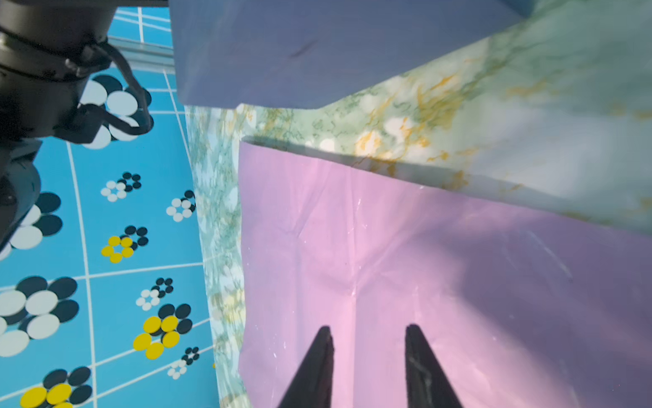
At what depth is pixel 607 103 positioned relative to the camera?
61 millimetres

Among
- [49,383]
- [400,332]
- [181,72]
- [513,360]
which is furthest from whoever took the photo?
[49,383]

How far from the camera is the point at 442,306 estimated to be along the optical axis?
115 millimetres

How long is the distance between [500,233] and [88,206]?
2.319 feet

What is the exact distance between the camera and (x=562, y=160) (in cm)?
7.1

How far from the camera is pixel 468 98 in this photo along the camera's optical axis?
93mm

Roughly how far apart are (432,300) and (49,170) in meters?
0.702

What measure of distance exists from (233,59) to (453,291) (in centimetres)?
11.3

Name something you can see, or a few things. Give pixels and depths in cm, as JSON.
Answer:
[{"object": "paper", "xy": [421, 261], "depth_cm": 12.2}]

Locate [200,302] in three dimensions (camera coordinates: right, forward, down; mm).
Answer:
(-263, 676, 196)

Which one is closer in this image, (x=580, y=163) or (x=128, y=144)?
(x=580, y=163)

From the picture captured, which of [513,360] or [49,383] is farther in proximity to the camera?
[49,383]

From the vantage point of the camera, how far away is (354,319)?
17.1 centimetres

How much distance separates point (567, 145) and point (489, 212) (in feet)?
0.101

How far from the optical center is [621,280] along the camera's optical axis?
0.212ft

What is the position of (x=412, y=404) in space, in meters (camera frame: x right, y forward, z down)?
(0.023, 0.076, 0.050)

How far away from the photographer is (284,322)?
0.267 metres

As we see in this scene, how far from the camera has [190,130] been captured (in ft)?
1.856
